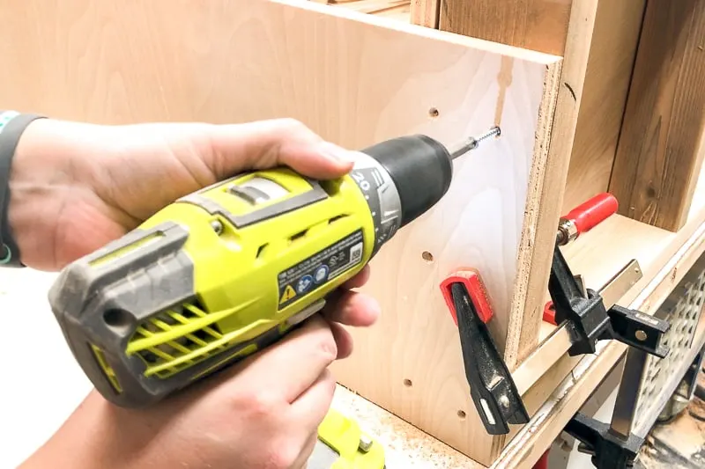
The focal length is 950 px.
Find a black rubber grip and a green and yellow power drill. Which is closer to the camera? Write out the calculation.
Black rubber grip: pixel (415, 172), depth ≈ 52.7 cm
Green and yellow power drill: pixel (236, 265), depth ≈ 45.5 cm
Comparison: 45.5 < 52.7
Closer: green and yellow power drill
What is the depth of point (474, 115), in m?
0.550
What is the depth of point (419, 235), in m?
0.610
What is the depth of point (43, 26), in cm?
77.8
